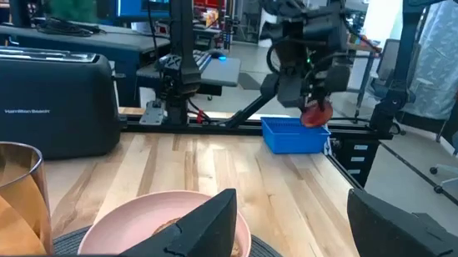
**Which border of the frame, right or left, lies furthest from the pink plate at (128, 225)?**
Right.

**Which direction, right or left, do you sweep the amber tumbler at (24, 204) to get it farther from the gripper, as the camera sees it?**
Left.

